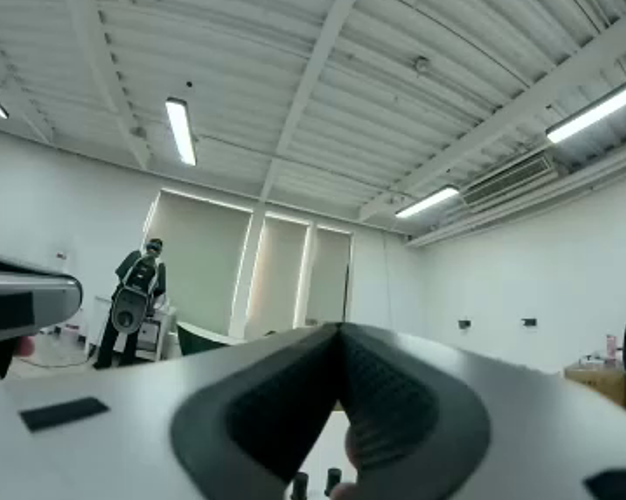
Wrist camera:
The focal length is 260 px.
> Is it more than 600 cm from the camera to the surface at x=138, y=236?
nope
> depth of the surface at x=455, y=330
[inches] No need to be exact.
It's 161 in away.
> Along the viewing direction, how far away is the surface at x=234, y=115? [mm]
About 2554 mm.
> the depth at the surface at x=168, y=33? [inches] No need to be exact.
It's about 61 in away.
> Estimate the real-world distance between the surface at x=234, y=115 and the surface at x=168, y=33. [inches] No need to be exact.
Approximately 43 in.
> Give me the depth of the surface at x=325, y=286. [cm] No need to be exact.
476 cm.
